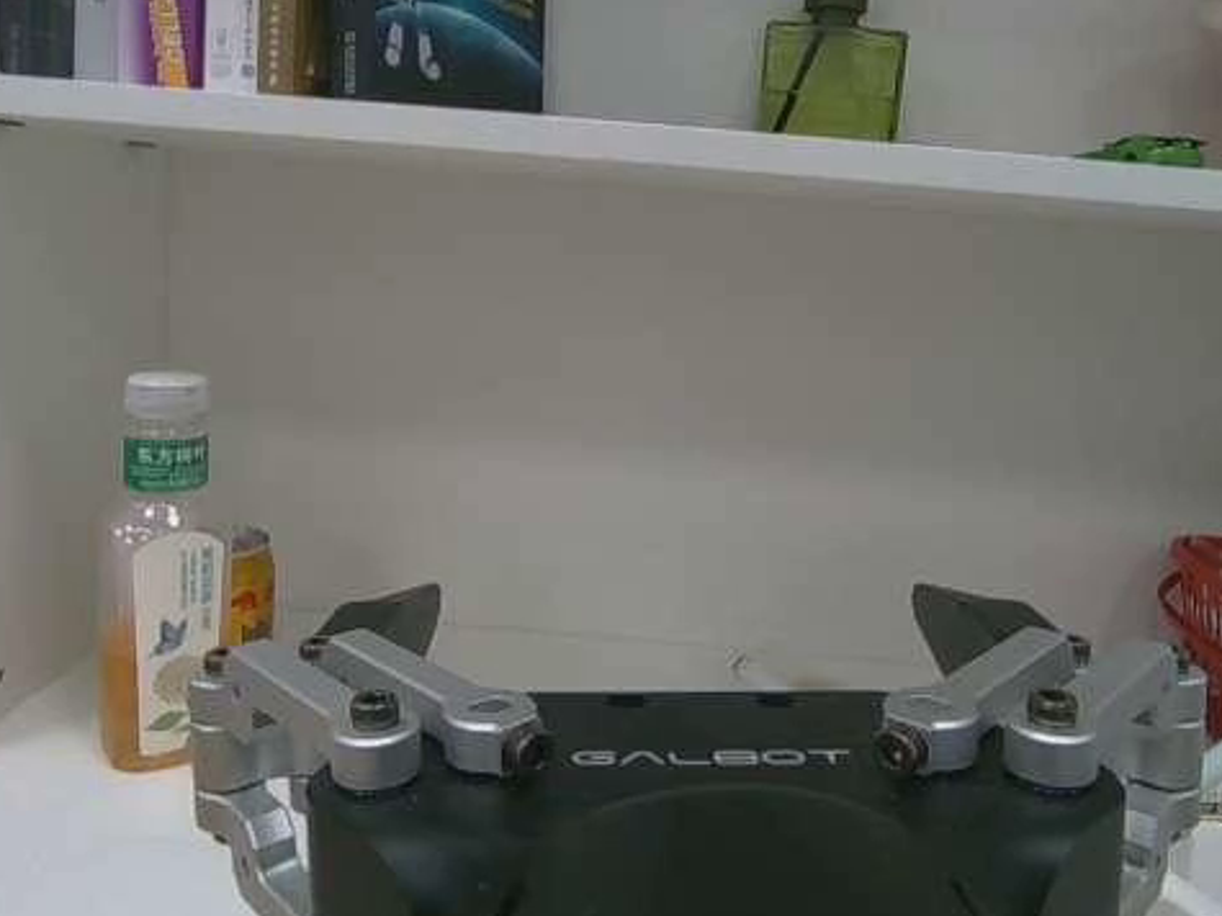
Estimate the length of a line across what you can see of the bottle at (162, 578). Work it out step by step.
True size ≈ 20.2 cm
Opposite edges: (162, 374), (162, 765)
Apparent size = 765 - 374 = 391 px
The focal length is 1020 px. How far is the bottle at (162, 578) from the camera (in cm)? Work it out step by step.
Distance = focal length · true size / apparent size = 1020 · 20.2 / 391 = 52.7 cm
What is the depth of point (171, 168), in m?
0.695
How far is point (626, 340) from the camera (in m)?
0.705
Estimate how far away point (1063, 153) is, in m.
0.679
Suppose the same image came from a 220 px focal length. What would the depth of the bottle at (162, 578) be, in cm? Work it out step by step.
Distance = focal length · true size / apparent size = 220 · 20.2 / 391 = 11.4 cm
